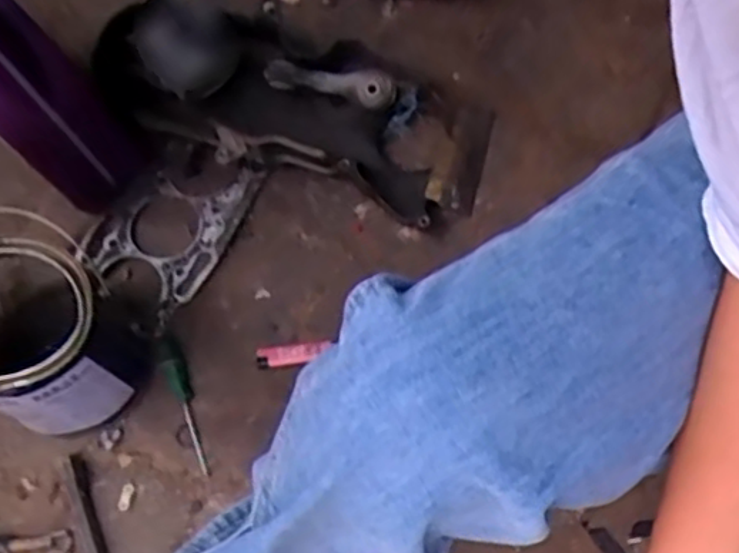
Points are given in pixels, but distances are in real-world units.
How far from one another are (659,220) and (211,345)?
52.9cm

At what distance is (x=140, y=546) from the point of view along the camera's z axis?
2.469ft

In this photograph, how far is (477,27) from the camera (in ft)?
3.015

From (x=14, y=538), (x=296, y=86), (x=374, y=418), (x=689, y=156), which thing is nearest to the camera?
(x=374, y=418)

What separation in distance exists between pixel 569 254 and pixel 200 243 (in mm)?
552

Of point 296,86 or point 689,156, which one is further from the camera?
point 296,86

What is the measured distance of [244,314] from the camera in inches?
32.46

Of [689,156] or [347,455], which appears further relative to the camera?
[689,156]

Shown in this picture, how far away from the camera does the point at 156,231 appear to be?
85.7 centimetres

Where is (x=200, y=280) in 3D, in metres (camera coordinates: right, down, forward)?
(-0.172, 0.004, 0.837)

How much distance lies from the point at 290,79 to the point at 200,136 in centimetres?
11.3

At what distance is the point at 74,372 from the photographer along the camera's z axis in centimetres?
69.0

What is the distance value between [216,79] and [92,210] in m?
0.199

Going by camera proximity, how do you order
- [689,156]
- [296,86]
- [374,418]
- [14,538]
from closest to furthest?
[374,418], [689,156], [14,538], [296,86]

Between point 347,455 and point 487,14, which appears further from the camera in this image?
point 487,14

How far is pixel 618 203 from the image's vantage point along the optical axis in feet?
1.290

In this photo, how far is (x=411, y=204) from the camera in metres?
0.827

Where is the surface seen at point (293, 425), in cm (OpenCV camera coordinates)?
(-3.7, 7.4, 39.8)

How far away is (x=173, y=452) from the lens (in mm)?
773

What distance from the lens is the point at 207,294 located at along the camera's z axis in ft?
2.731

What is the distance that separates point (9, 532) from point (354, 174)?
0.471 metres

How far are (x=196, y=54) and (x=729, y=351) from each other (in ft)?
2.225

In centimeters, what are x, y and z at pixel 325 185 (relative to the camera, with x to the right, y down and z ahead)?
(-4.4, -9.4, 83.9)
